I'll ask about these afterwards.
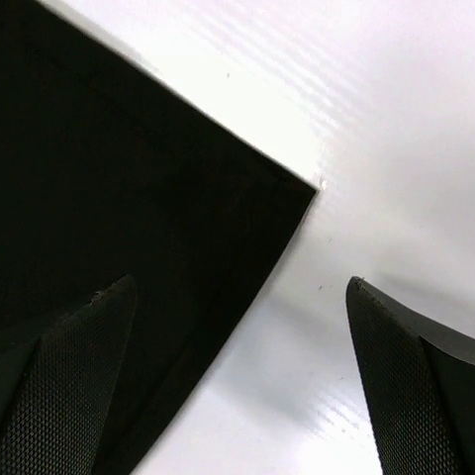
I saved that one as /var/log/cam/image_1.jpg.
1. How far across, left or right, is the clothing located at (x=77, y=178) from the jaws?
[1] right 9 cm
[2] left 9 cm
[2] left 9 cm
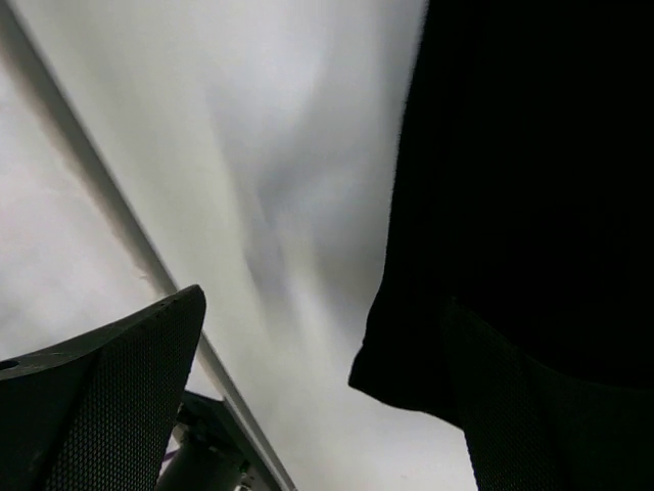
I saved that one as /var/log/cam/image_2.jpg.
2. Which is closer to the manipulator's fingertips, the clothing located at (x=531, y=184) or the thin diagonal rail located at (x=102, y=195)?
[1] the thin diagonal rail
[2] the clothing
[2] the clothing
